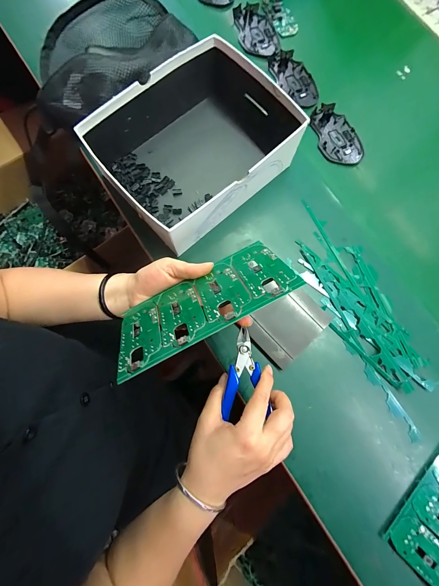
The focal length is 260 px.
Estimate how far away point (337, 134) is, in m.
0.445
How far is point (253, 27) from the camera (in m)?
0.487
